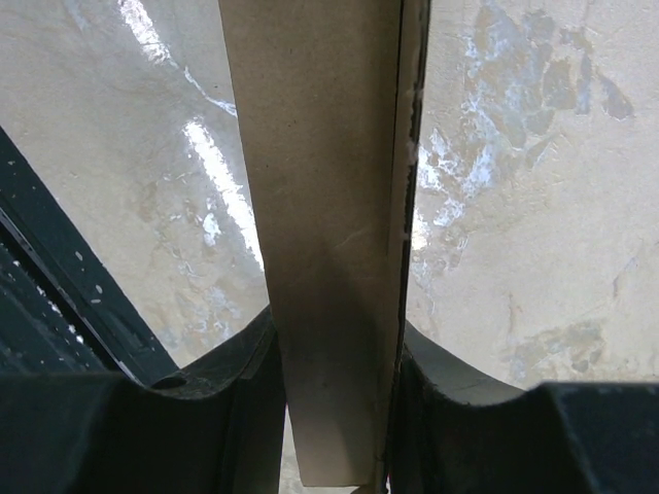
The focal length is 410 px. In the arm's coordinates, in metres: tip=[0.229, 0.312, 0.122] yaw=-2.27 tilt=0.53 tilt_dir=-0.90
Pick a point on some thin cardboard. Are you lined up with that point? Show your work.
Thin cardboard: pixel (327, 72)
Going straight down, the gripper lands at: (333, 301)
Error right in the picture ≈ -0.006 m
Error up in the picture ≈ 0.073 m
Picture right, in the arm's axes = (cos(yaw), sin(yaw)) = (cos(-2.27), sin(-2.27)) = (-0.644, -0.765)
Picture up, in the arm's axes = (-sin(yaw), cos(yaw)) = (0.765, -0.644)
Move = error right × picture right + error up × picture up = -0.006 × (-0.644, -0.765) + 0.073 × (0.765, -0.644) = (0.060, -0.042) m
Goal = tip + move = (0.229, 0.312) + (0.060, -0.042) = (0.289, 0.270) m
Distance to move = √(0.060² + (-0.042)²) = 0.073 m
Lined up (within 0.02 m)? 0.073 ≥ 0.02, so no
